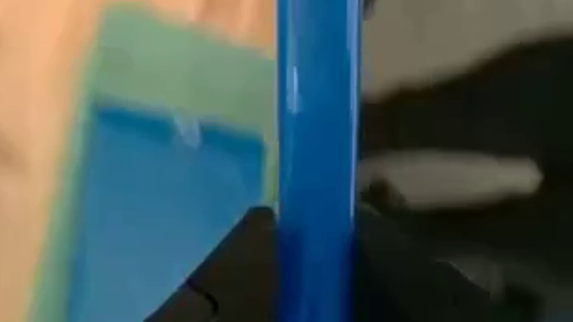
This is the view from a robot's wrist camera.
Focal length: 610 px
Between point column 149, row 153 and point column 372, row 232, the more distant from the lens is point column 149, row 153.
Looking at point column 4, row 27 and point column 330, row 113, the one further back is point column 4, row 27.
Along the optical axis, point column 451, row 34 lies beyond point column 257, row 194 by 142.9 centimetres.
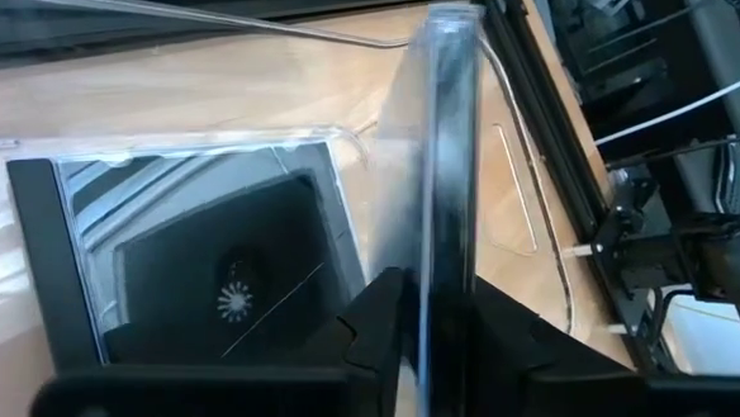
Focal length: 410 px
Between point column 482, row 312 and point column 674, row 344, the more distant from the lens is point column 674, row 344.
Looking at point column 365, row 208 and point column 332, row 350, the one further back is point column 365, row 208.
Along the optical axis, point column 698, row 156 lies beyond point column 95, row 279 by 56.0 centimetres.
